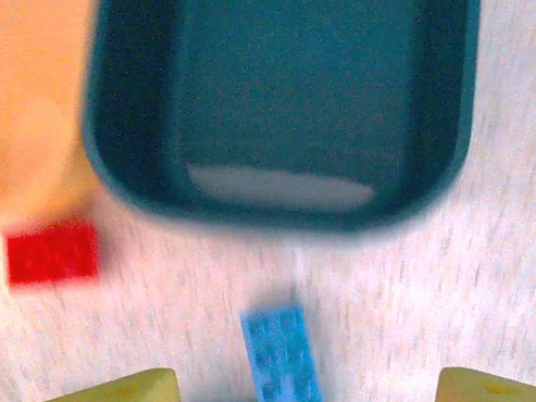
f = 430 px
[request] Tell me the name of whichever is closer to the gripper's fingertips, the red brick at (52, 252) or the light blue brick at (282, 369).
[reply] The light blue brick
[request] From the camera's view, compared with the dark teal tray at (278, 108), is the red brick at (52, 252) right or left?
[reply] Left
[request] Tell me if the red brick at (52, 252) is up or down from the dark teal tray at (278, 108) in this photo.
[reply] Down
[request] Does a forward move of 0.4 m take the gripper's fingertips past the dark teal tray at (278, 108)?
[reply] Yep
